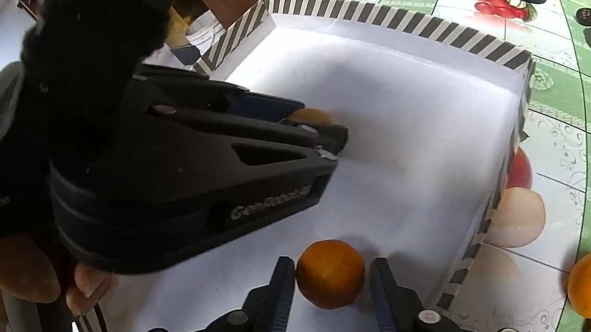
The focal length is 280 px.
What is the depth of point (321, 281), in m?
0.113
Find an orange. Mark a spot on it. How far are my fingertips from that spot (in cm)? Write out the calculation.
Where the fingertips would meet: at (331, 270), depth: about 12.9 cm
Orange: at (330, 273), depth: about 11.3 cm
Ahead = object depth - fingertip depth = 11.3 - 12.9 = -1.6 cm
Right of the fingertips: about 0.0 cm
Down from the fingertips: about -0.3 cm
Distance = sqrt(ahead^2 + right^2 + down^2) = sqrt((-1.6)^2 + 0.0^2 + (-0.3)^2) = 1.6 cm
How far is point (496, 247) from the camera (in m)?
0.121
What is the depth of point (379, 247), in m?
0.136
